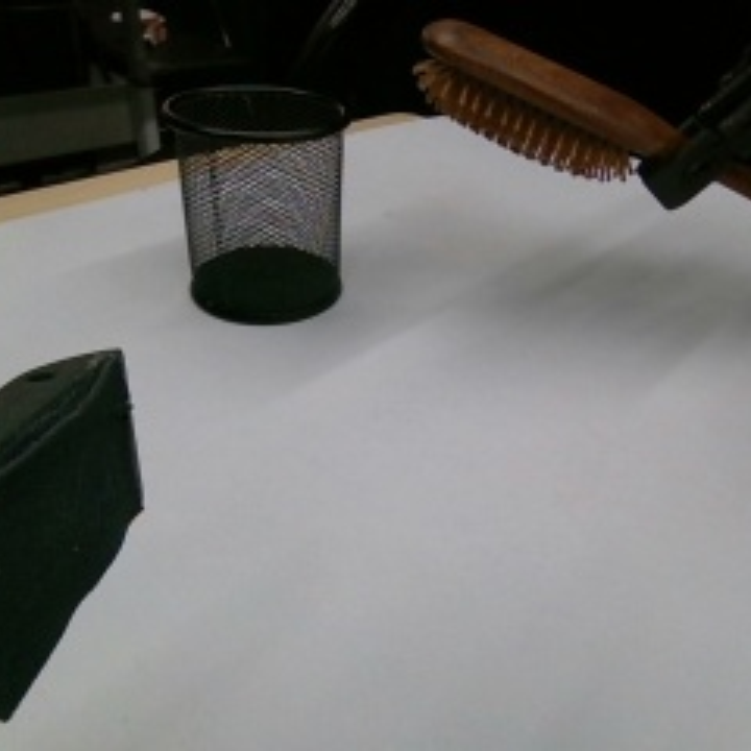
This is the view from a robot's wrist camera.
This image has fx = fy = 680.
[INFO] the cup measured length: 5.0 inches
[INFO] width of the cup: 2.9 inches
